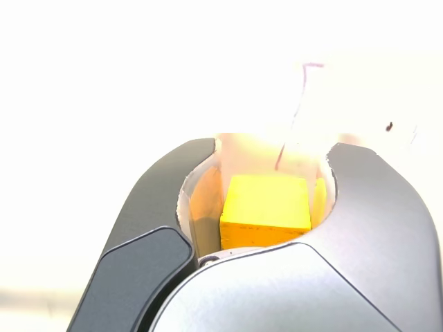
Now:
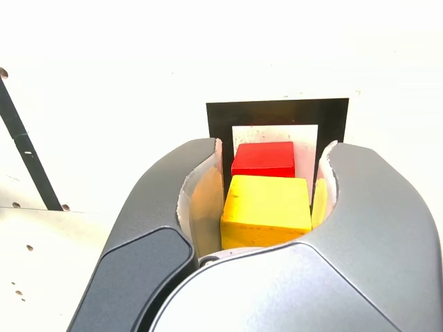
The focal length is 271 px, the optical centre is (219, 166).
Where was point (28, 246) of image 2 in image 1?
out of view
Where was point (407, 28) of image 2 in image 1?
out of view
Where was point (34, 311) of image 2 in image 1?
out of view
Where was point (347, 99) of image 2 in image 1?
out of view
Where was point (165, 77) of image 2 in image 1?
hidden
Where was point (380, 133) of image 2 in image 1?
out of view
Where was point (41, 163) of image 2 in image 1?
out of view
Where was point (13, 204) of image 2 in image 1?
out of view
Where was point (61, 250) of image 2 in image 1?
out of view
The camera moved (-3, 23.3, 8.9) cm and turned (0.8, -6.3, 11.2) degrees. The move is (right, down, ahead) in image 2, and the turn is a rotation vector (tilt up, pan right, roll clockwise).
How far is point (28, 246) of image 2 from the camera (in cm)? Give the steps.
Same point in image 1: out of view, so can't triangulate
Depth by eye: about 32.9 cm
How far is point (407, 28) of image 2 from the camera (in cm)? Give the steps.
Same point in image 1: out of view, so can't triangulate
Depth by eye: about 15.3 cm
